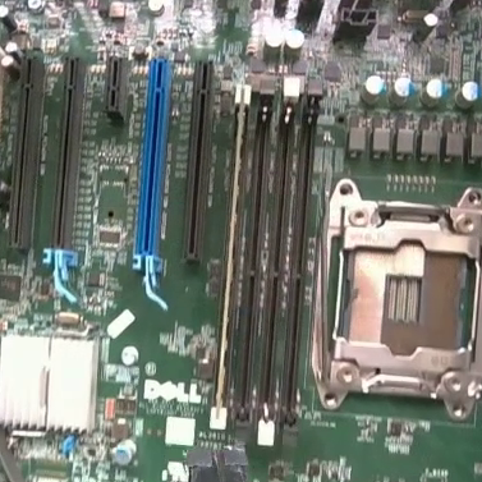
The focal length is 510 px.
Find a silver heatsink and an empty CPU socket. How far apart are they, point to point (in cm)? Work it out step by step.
Silver heatsink: pixel (47, 380), depth ≈ 23.2 cm
Empty CPU socket: pixel (404, 298), depth ≈ 22.3 cm
Difference in the image plane ≈ 16.5 cm
Depth difference = 23.2 − 22.3 = 0.9 cm
Distance = √(difference in the image plane² + depth difference²) = √(16.5² + 0.9²) = 16.5 cm
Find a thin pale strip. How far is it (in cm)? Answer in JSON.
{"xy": [232, 246], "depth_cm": 22.8}
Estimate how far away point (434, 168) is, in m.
0.224
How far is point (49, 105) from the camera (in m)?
0.240
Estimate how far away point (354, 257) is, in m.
0.224
